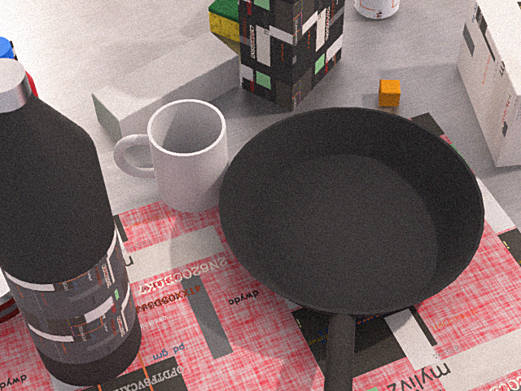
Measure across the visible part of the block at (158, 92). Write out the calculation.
Actual size ≈ 16.1 cm
Edge pixels: (100, 123), (235, 52)
Size in the image = √((235 − 100)² + (123 − 52)²) = 153 px
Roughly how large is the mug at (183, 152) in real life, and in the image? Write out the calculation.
Actual size ≈ 9.6 cm
Edge pixels: (157, 187), (216, 108)
Size in the image = √((216 − 157)² + (187 − 108)²) = 99 px
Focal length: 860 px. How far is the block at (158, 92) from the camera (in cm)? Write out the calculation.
Depth = focal length × actual size ÷ size in the image = 860 × 16.1 ÷ 153 = 90.5 cm
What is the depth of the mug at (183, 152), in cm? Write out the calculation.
Depth = focal length × actual size ÷ size in the image = 860 × 9.6 ÷ 99 = 83.4 cm
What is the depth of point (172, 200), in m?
0.83
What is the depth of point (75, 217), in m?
0.56
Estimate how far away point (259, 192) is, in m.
0.84
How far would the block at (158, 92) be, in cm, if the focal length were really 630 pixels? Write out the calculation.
Depth = focal length × actual size ÷ size in the image = 630 × 16.1 ÷ 153 = 66.3 cm
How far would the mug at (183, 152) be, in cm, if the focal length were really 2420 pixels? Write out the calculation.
Depth = focal length × actual size ÷ size in the image = 2420 × 9.6 ÷ 99 = 234.7 cm
